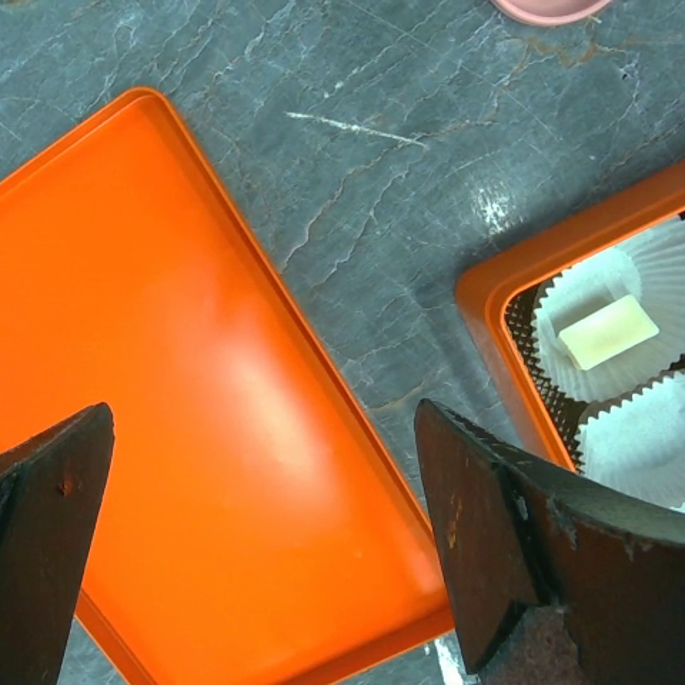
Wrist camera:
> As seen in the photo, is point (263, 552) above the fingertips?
no
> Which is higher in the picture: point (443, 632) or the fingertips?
the fingertips
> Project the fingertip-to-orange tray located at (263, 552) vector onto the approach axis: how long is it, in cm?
2.9 cm
